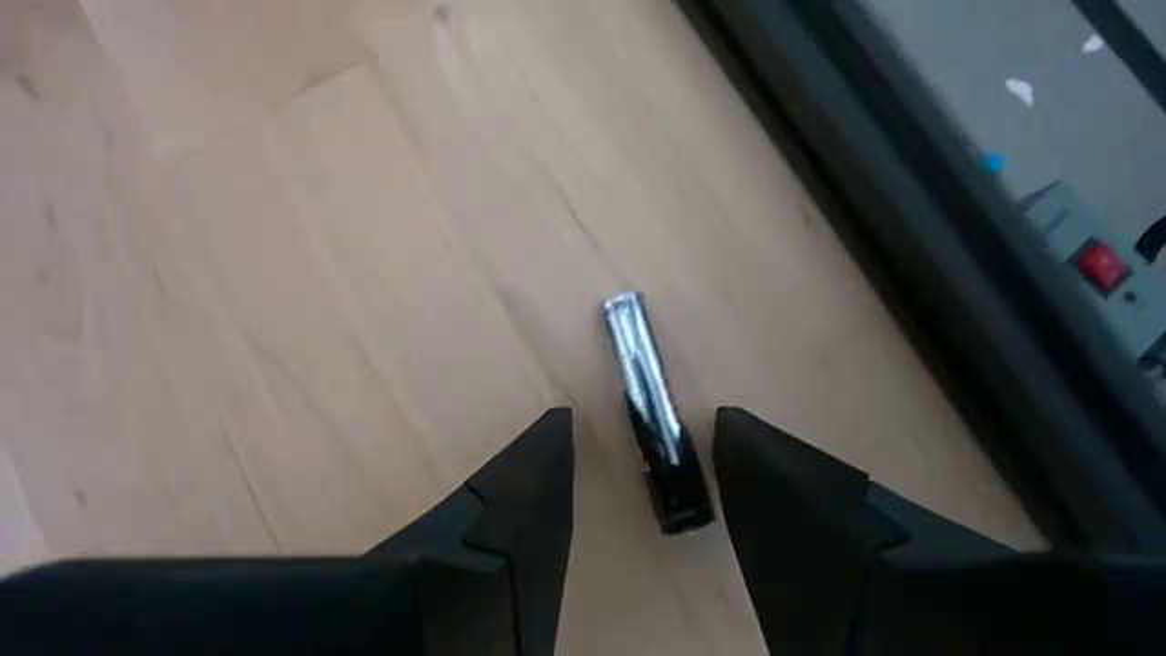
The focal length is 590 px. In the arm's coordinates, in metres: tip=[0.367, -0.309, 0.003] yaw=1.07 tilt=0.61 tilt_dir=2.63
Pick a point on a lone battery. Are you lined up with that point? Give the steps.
Lone battery: pixel (651, 410)
Going straight down, the gripper lands at: (645, 430)
Gap right in the picture ≈ 0.001 m
Gap up in the picture ≈ 0.003 m
Picture right, in the arm's axes = (cos(yaw), sin(yaw)) = (cos(1.07), sin(1.07)) = (0.480, 0.877)
Picture up, in the arm's axes = (-sin(yaw), cos(yaw)) = (-0.877, 0.480)
Move = gap right × picture right + gap up × picture up = 0.001 × (0.480, 0.877) + 0.003 × (-0.877, 0.480) = (-0.002, 0.002) m
Goal = tip + move = (0.367, -0.309) + (-0.002, 0.002) = (0.365, -0.307) m
Length of the move = √((-0.002)² + 0.002²) = 0.003 m
Lined up (within 0.02 m)? 0.003 < 0.02, so yes
